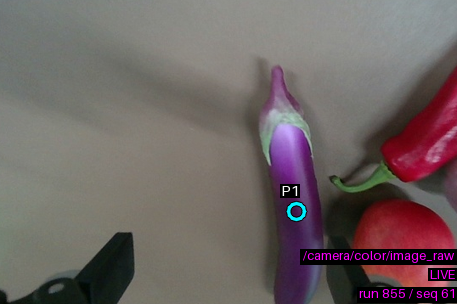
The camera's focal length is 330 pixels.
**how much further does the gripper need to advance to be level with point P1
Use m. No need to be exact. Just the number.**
0.10

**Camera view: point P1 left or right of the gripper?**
right

